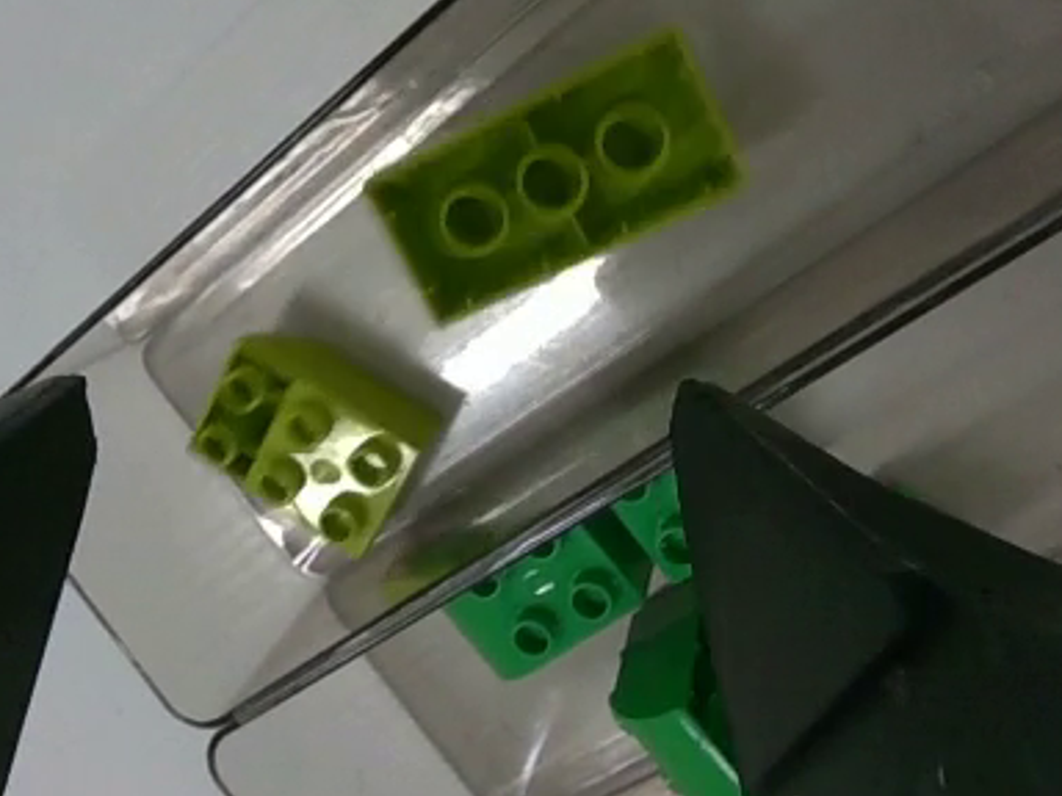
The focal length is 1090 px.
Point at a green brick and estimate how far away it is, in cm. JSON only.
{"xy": [319, 440], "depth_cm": 23.0}
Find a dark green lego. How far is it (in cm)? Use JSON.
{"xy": [551, 601], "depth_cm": 22.6}
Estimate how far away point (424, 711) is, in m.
0.269
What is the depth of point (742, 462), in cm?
11.9
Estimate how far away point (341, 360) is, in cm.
25.1
